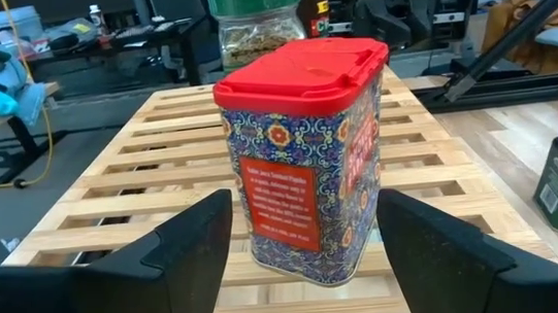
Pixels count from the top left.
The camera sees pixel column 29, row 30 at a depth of 2.085 metres.
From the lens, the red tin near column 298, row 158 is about 0.098 metres away.
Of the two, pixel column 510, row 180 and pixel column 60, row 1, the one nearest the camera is pixel column 510, row 180.
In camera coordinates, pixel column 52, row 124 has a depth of 2.889 metres.
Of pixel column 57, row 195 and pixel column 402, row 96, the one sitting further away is pixel column 57, row 195.
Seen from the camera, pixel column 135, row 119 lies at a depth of 0.308 metres.
